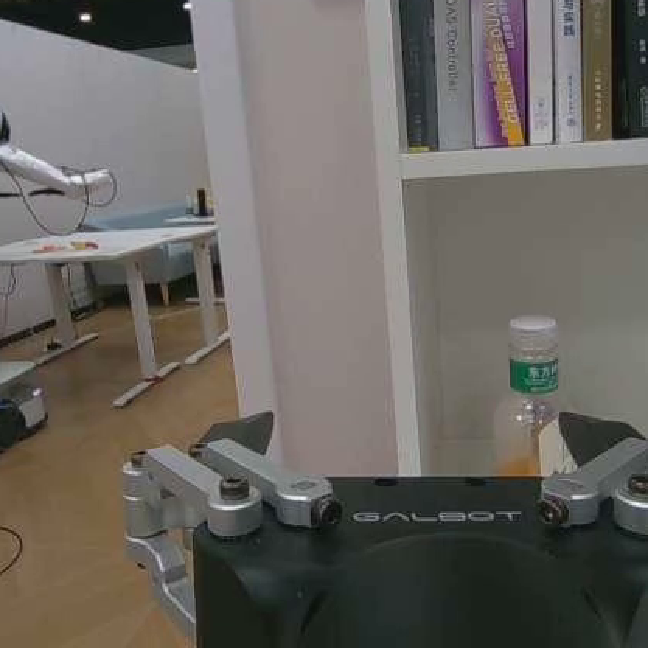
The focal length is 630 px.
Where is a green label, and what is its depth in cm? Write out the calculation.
Location: (530, 376)
Edges: (510, 376), (557, 376)
Apparent size = 557 - 510 = 47 px
Actual size ≈ 3.7 cm
Distance = focal length · actual size / apparent size = 630 · 3.7 / 47 = 49.6 cm
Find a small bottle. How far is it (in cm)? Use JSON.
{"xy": [530, 445], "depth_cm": 50.6}
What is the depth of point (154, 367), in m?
3.095
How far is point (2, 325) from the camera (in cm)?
381.0
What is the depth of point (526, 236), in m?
0.696
